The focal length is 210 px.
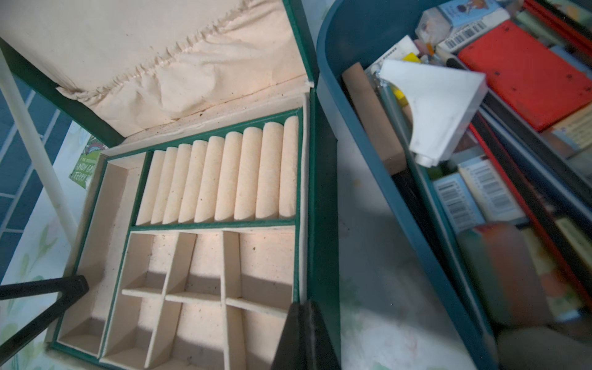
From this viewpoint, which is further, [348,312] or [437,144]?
[348,312]

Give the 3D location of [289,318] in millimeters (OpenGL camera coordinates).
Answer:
(-4, -45, -80)

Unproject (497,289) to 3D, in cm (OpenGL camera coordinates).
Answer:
(8.9, -4.1, -9.3)

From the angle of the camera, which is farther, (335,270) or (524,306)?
(335,270)

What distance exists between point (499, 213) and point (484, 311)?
45mm

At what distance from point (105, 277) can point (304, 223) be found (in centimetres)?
20.0

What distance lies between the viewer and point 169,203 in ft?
0.533

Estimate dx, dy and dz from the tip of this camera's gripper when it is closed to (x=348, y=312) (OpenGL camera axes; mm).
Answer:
(34, -27, -49)

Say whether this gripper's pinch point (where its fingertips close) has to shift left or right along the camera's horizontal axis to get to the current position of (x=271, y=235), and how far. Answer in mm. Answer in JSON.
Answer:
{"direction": "left", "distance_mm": 20}

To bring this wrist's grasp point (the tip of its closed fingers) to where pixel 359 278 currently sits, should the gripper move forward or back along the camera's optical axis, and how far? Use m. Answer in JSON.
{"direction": "forward", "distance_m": 0.051}

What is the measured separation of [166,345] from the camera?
5.61 inches

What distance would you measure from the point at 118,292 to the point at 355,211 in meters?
0.187

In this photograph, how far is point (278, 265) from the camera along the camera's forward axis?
0.142 meters

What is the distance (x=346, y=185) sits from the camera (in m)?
0.164

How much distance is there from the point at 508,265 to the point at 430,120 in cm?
7.2

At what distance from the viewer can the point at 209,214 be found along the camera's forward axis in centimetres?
14.6

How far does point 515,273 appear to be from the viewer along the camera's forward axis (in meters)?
0.090

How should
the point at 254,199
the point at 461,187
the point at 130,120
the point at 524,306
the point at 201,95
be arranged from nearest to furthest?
1. the point at 524,306
2. the point at 461,187
3. the point at 254,199
4. the point at 201,95
5. the point at 130,120

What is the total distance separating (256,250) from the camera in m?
0.147

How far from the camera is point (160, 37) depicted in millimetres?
149

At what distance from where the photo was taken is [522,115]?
10.8 cm

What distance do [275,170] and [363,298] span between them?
3.97 inches

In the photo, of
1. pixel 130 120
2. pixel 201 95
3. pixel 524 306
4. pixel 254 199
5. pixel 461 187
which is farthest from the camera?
pixel 130 120

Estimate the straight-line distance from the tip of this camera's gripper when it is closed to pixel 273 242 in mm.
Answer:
56

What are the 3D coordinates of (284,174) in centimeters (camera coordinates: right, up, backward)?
(-0.9, 1.0, -13.4)

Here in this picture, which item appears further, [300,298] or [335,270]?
[335,270]
